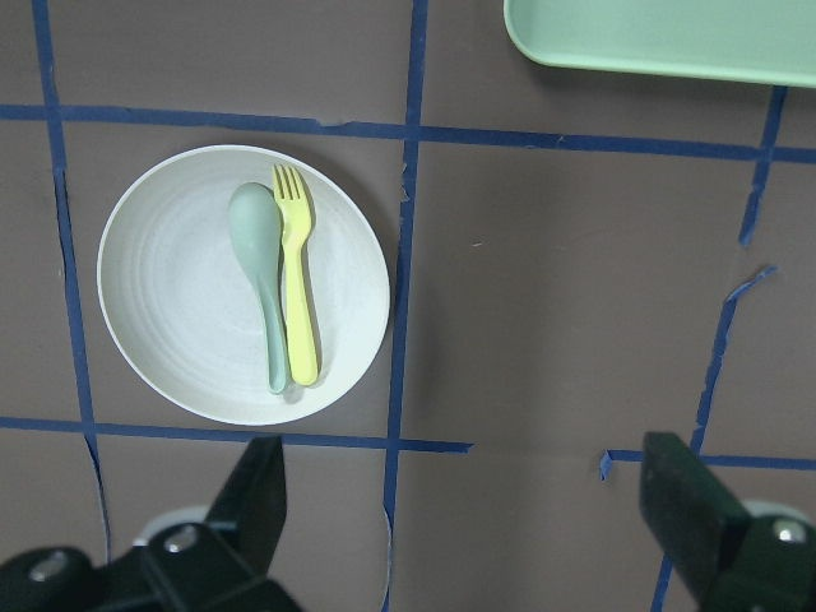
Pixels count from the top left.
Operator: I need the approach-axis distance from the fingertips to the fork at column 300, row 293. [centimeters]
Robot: 26.4 cm in the pointing direction.
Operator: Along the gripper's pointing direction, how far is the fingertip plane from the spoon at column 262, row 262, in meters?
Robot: 0.256 m along the approach axis.
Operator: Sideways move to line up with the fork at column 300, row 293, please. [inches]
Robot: 4.0 in left to line up with the fork at column 300, row 293.
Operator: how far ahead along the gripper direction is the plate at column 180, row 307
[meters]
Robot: 0.271 m more.
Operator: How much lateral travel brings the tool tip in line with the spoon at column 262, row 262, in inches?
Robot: 4.9 in left, roughly.
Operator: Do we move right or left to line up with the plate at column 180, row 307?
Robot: Left, I think.
